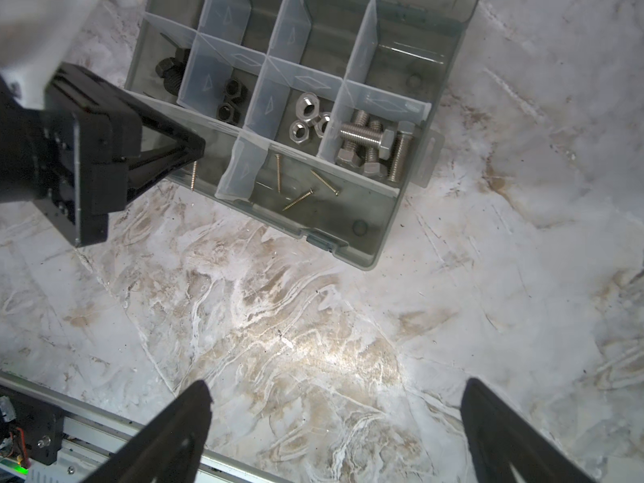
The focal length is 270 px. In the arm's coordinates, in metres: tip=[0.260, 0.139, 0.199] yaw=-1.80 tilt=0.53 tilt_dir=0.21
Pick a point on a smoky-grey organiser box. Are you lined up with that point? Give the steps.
Smoky-grey organiser box: pixel (360, 59)
Going straight down, the gripper lands at: (379, 295)
Offset right in the picture ≈ -0.011 m
Offset up in the picture ≈ 0.198 m
Picture right, in the arm's axes = (cos(yaw), sin(yaw)) = (cos(-1.80), sin(-1.80)) = (-0.227, -0.974)
Picture up, in the arm's axes = (-sin(yaw), cos(yaw)) = (0.974, -0.227)
Move = offset right × picture right + offset up × picture up = -0.011 × (-0.227, -0.974) + 0.198 × (0.974, -0.227) = (0.195, -0.034) m
New position = tip + move = (0.260, 0.139) + (0.195, -0.034) = (0.455, 0.105) m
Length of the move = √(0.195² + (-0.034)²) = 0.198 m
Lined up (within 0.02 m)? 0.198 ≥ 0.02, so no
